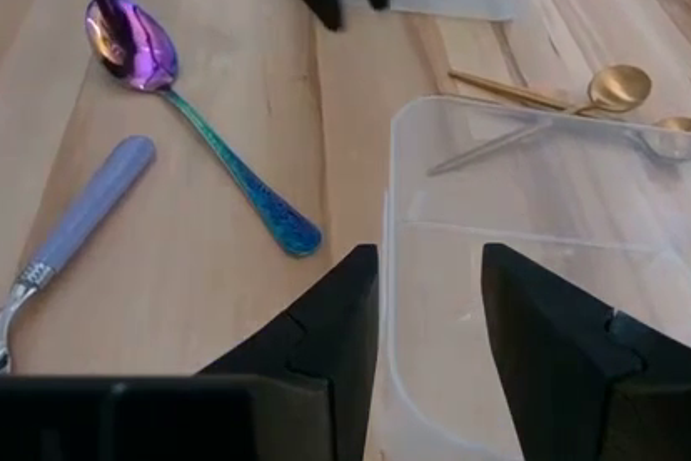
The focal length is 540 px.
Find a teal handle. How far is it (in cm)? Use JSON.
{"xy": [296, 233], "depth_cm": 26.6}
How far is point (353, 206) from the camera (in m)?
0.287
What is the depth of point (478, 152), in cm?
33.1
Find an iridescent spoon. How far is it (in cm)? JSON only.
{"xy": [132, 47], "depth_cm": 30.5}
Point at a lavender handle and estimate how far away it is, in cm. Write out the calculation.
Location: (132, 156)
Opposite edges: (28, 284), (146, 139)
Span in the image = sqrt((146 - 28)**2 + (284 - 139)**2) = 187 px
Real span ~ 9.0 cm
Distance = focal length * real span / span in the image = 540 * 9.0 / 187 = 26.0 cm
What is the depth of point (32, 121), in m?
0.286
